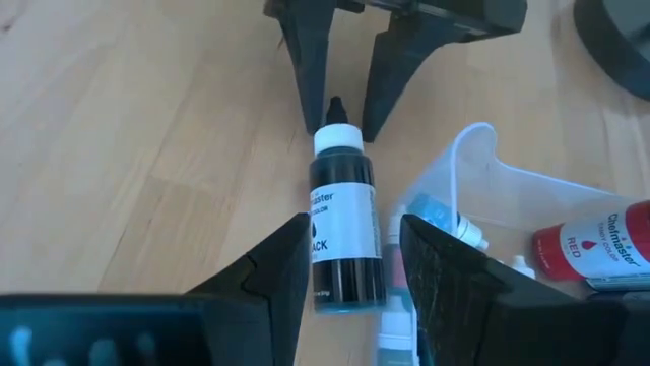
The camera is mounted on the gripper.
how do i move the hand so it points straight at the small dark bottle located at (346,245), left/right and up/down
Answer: left 0.0 cm and down 2.3 cm
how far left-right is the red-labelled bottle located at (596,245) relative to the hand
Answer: right 13.9 cm
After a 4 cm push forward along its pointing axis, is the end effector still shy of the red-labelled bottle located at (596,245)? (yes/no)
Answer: yes
